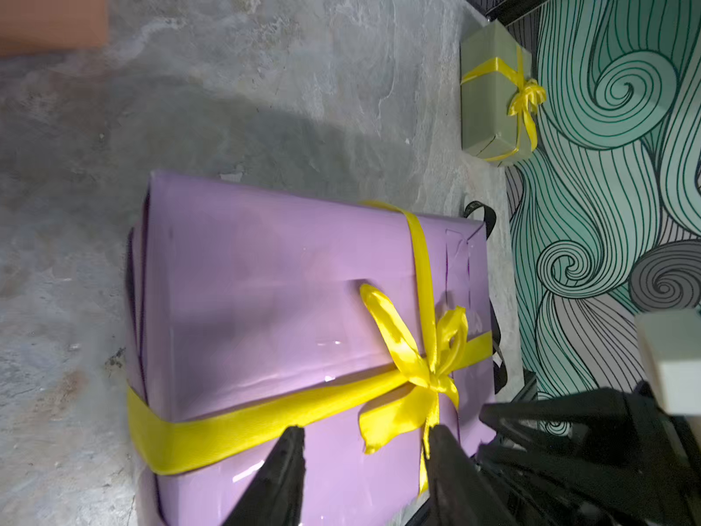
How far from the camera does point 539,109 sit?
1.951ft

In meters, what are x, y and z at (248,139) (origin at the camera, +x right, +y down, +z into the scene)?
(-0.085, -0.097, 0.255)

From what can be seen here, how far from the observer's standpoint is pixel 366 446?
0.151 m

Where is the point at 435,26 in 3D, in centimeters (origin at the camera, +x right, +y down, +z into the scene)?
(13.0, -33.2, 44.4)

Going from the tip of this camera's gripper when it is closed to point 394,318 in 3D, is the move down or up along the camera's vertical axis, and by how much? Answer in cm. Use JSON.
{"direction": "up", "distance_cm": 2.4}

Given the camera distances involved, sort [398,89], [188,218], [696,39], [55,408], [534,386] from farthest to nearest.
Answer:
1. [534,386]
2. [696,39]
3. [398,89]
4. [55,408]
5. [188,218]

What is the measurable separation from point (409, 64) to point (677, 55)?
0.448m

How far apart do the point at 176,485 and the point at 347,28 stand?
0.393 metres

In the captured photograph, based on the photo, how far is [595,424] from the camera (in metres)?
0.171

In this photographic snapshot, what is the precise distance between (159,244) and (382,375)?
0.118m

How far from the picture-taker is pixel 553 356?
0.638m

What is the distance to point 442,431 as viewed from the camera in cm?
8.6

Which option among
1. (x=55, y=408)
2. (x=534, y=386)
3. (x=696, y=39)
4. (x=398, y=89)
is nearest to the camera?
(x=55, y=408)

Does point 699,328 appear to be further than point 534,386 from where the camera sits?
No

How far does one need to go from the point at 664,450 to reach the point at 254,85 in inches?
14.15

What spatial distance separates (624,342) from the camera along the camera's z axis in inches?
21.56

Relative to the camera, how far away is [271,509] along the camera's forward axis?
63mm

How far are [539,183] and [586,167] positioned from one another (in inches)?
3.29

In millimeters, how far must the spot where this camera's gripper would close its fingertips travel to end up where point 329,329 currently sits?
55

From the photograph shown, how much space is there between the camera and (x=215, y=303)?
11.2cm

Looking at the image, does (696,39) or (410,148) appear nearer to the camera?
(410,148)

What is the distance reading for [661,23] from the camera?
0.457 metres

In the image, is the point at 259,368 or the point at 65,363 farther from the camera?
the point at 65,363

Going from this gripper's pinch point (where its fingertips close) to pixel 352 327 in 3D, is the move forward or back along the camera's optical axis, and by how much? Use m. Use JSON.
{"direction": "forward", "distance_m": 0.057}

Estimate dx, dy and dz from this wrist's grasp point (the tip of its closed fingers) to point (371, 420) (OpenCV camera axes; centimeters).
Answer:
(0.6, 2.5, 5.8)

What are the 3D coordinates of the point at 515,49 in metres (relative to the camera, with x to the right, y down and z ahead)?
(0.271, -0.328, 0.475)

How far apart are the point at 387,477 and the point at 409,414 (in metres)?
0.033
